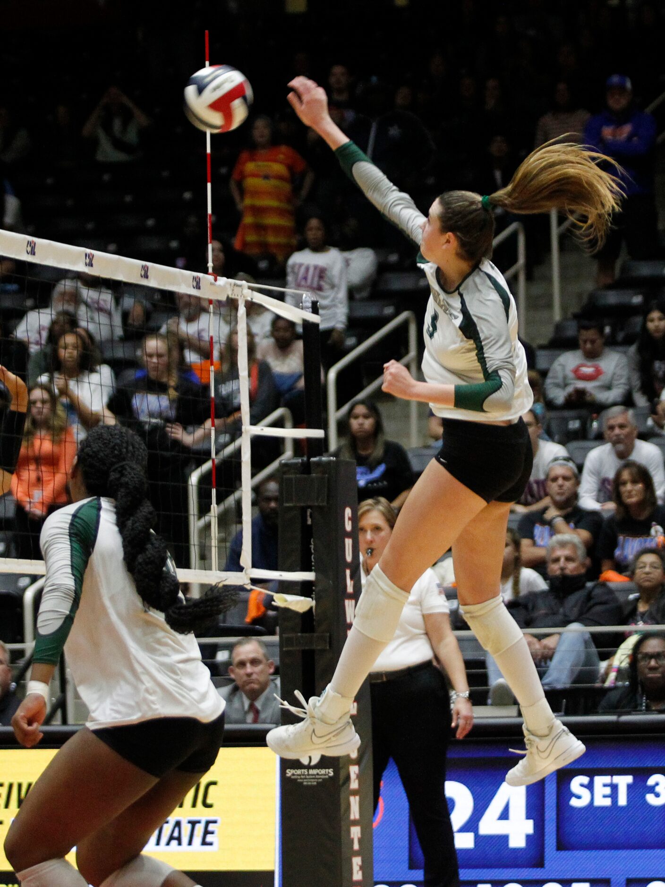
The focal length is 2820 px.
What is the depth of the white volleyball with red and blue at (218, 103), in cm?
1104.7
